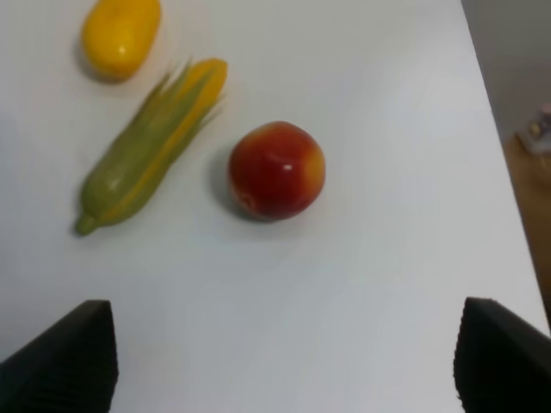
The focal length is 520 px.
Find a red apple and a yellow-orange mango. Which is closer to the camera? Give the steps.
Red apple: at (277, 170), depth ≈ 39.0 cm
Yellow-orange mango: at (120, 35), depth ≈ 46.0 cm
Comparison: 39.0 < 46.0
Closer: red apple
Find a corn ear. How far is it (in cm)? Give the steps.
Location: (150, 146)
Edges: (82, 235), (216, 59)
Span in the image = sqrt((216 - 82)^2 + (235 - 59)^2) = 221 px
Actual span ≈ 19.3 cm
Distance from the camera = focal length * actual span / span in the image = 520 * 19.3 / 221 = 45.4 cm
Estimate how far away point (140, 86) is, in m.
0.500
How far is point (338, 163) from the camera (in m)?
0.484
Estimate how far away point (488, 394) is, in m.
0.106
